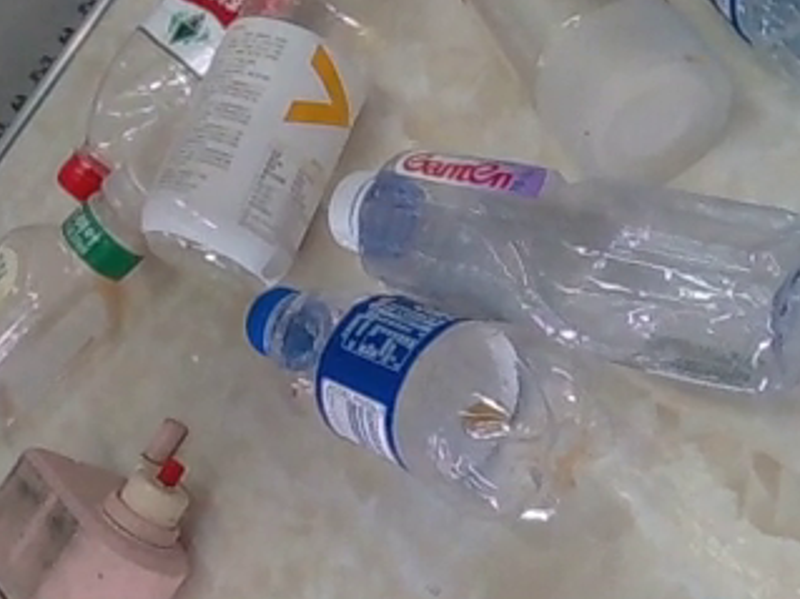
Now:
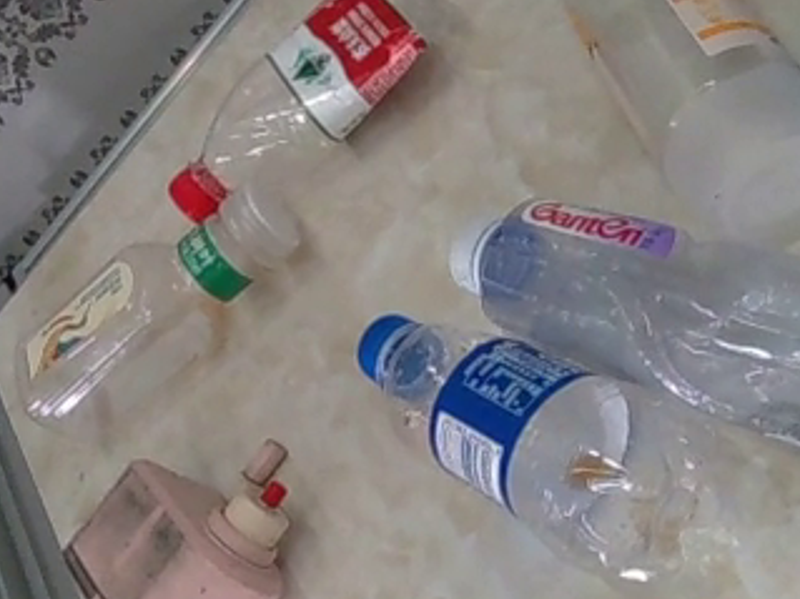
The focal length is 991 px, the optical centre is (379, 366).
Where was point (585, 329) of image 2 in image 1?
[464, 279]
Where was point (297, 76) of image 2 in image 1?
[173, 40]
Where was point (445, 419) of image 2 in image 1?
[328, 384]
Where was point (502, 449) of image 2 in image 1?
[385, 408]
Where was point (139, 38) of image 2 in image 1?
[23, 19]
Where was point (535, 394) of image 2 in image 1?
[410, 347]
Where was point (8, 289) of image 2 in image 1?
out of view
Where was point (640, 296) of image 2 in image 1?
[516, 241]
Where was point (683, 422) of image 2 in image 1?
[567, 365]
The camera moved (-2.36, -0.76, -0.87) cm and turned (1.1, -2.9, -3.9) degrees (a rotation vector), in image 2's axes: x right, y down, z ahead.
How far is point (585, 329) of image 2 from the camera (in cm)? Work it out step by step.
Same point in image 1: (464, 279)
Lens distortion: small
Corrected for the turn = (464, 279) rotated by (-1.1, 2.9, 3.9) degrees = (520, 305)
Disparity in x = 520 - 585 = -65 px
Pixels from centre = 520 - 379 = 141 px
Depth = (focal length * move right - pixels from centre * move ahead) / disparity = (991 * (-2.36) - 141 * (-0.87)) / (-65) = (-2338.76 - (-122.67)) / (-65) = -2216.09 / (-65) = 34.1 cm
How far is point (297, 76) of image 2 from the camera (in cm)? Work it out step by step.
Same point in image 1: (173, 40)
Lens distortion: small
Corrected for the turn = (173, 40) rotated by (-1.1, 2.9, 3.9) degrees = (247, 52)
Disparity in x = 247 - 297 = -50 px
Pixels from centre = 247 - 379 = -132 px
Depth = (focal length * move right - pixels from centre * move ahead) / disparity = (991 * (-2.36) - (-132) * (-0.87)) / (-50) = (-2338.76 - 114.84) / (-50) = -2453.6 / (-50) = 49.1 cm
